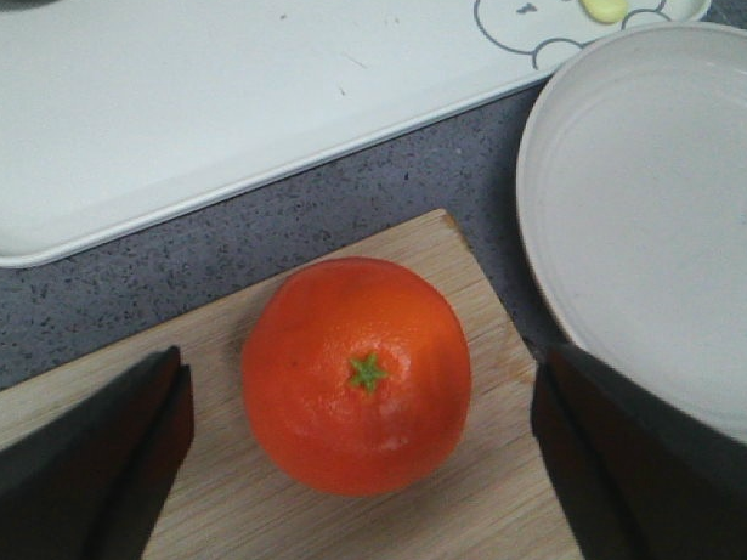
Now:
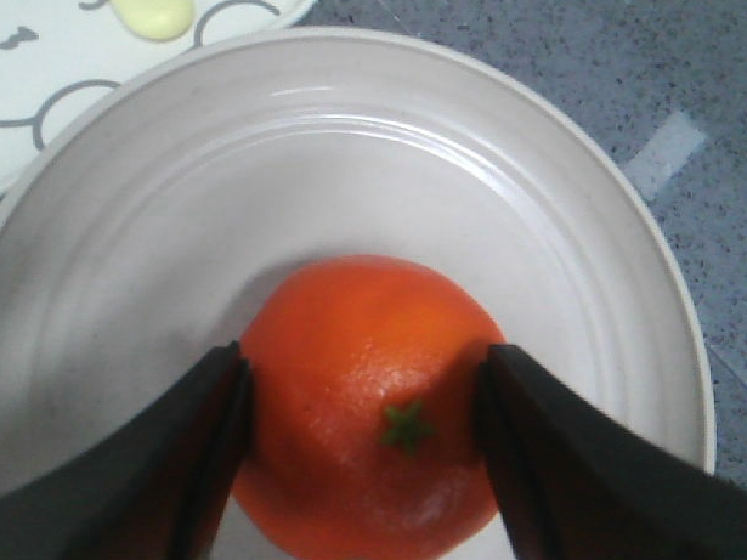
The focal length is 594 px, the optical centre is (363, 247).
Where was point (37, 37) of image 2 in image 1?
[536, 10]
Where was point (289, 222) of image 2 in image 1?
[668, 141]
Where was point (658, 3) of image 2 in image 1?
out of view
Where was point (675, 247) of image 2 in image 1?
out of view
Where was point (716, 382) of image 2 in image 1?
out of view
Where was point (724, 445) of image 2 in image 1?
out of view
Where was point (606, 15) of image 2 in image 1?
out of view
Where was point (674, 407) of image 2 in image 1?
out of view
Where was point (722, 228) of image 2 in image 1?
out of view
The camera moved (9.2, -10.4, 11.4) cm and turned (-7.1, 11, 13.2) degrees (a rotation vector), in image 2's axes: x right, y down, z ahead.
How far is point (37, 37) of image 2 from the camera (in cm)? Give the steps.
In image 1: (536, 10)
Lens distortion: small
Without the rotation = (536, 10) rotated by (7.1, -11, -13.2) degrees = (357, -93)
Disparity in x = 357 - 37 = 320 px
Pixels from centre = 357 - 363 = -6 px
Depth = (focal length * move right - pixels from centre * move ahead) / disparity = (594 * 9.2 - (-6) * 11.4) / 320 = (5464.8 - (-68.4)) / 320 = 5533.2 / 320 = 17.3 cm
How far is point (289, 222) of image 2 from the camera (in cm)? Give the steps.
In image 1: (668, 141)
Lens distortion: small
Without the rotation = (668, 141) rotated by (7.1, -11, -13.2) degrees = (506, 21)
Disparity in x = 506 - 289 = 217 px
Pixels from centre = 506 - 363 = 143 px
Depth = (focal length * move right - pixels from centre * move ahead) / disparity = (594 * 9.2 - 143 * 11.4) / 217 = (5464.8 - 1630.2) / 217 = 3834.6 / 217 = 17.7 cm
